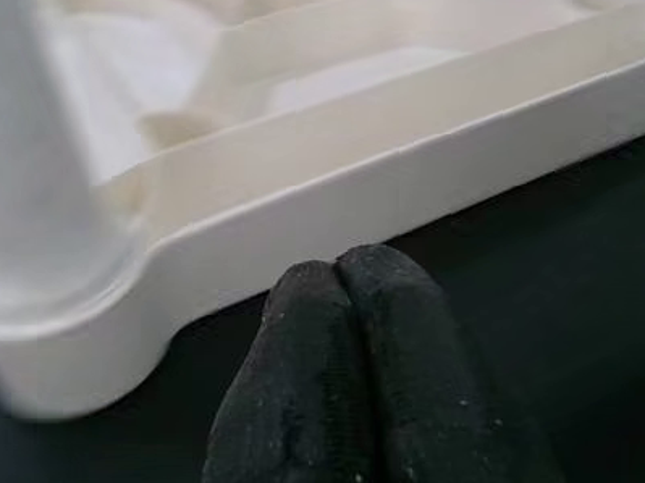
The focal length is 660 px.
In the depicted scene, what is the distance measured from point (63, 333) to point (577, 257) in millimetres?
167

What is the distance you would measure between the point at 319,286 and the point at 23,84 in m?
0.102

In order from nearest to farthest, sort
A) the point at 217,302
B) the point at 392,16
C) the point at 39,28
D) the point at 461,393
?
the point at 461,393 → the point at 39,28 → the point at 217,302 → the point at 392,16

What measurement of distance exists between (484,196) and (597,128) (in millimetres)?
56

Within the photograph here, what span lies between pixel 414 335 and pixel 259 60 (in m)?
0.310

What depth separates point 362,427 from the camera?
0.205ft

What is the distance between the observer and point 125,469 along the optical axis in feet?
0.600

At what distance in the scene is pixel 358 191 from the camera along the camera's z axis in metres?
0.224

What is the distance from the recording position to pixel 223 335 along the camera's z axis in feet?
0.709

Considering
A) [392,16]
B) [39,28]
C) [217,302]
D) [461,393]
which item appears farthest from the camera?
[392,16]

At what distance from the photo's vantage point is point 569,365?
0.198 metres

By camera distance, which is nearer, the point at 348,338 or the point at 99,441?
the point at 348,338

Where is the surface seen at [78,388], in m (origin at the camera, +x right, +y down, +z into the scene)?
(-0.069, 0.041, 0.186)

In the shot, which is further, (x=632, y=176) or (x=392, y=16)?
(x=392, y=16)

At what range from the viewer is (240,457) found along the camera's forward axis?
2.40 inches

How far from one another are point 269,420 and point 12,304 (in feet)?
0.443

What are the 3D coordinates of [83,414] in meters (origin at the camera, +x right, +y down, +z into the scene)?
(-0.071, 0.051, 0.195)

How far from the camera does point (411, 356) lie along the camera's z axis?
0.222 feet

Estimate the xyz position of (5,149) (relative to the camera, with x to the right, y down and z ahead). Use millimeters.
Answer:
(-73, -21, 149)

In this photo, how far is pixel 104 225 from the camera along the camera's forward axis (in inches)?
7.11

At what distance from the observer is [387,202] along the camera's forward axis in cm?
23.1

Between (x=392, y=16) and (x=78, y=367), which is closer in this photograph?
(x=78, y=367)

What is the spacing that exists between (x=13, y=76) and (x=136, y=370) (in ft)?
0.302
